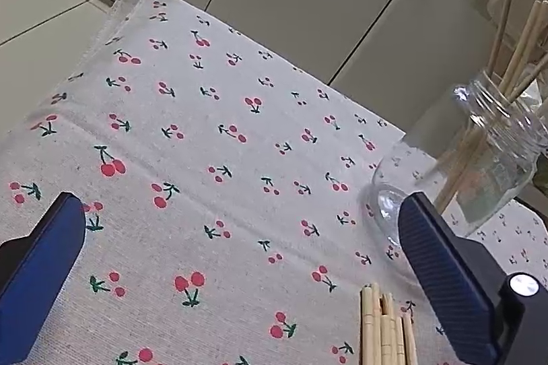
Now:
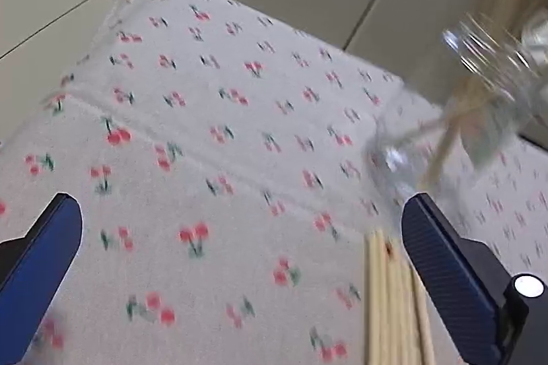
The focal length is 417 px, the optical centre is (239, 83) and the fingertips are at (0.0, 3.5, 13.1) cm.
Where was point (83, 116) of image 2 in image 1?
[75, 141]
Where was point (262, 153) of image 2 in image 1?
[260, 196]
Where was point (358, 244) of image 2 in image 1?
[353, 298]
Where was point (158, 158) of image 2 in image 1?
[153, 195]
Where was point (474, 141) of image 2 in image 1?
[470, 198]
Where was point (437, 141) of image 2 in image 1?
[433, 196]
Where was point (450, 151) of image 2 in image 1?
[445, 206]
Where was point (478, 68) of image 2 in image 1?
[487, 125]
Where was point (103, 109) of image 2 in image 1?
[97, 135]
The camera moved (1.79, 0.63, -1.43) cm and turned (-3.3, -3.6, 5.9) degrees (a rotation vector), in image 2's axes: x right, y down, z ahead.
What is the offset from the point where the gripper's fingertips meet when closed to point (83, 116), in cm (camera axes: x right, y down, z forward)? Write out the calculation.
In image 1: (75, 141)
Lens distortion: small
Without the rotation = (75, 141) rotated by (3.3, 3.6, -5.9) degrees = (111, 130)
Shift in x = 111 - 83 = 28 px
Pixels from centre = 111 - 239 = -128 px
Depth = (focal length · move right - pixels from centre · move ahead) / shift = (417 · 1.79 - (-128) · (-1.43)) / 28 = (746.43 - 183.04) / 28 = 563.39 / 28 = 20.1 cm
Right of the camera ≈ -7.9 cm
Down from the camera ≈ 1.7 cm
From the fingertips = (right, down, depth) - fingertips = (-7.9, 1.7, 20.1) - (0.0, 3.5, 13.1) = (-7.9, -1.8, 7.0) cm
Would the fingertips close on that exact spot? no
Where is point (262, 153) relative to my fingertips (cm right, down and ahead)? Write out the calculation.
In image 1: (260, 196)
Lens distortion: small
Without the rotation = (260, 196) rotated by (3.3, 3.6, -5.9) degrees = (296, 167)
Shift in x = 296 - 262 = 34 px
Pixels from centre = 296 - 239 = 57 px
Depth = (focal length · move right - pixels from centre · move ahead) / shift = (417 · 1.79 - 57 · (-1.43)) / 34 = (746.43 - (-81.51)) / 34 = 827.94 / 34 = 24.4 cm
Right of the camera = (x - centre x) · depth / focal length = (262 - 239) · 24.4 / 417 = 1.3 cm
Down from the camera = (y - centre y) · depth / focal length = (153 - 83) · 24.4 / 417 = 4.1 cm
From the fingertips = (right, down, depth) - fingertips = (1.3, 4.1, 24.4) - (0.0, 3.5, 13.1) = (1.3, 0.6, 11.3) cm
Would the fingertips close on that exact spot? no
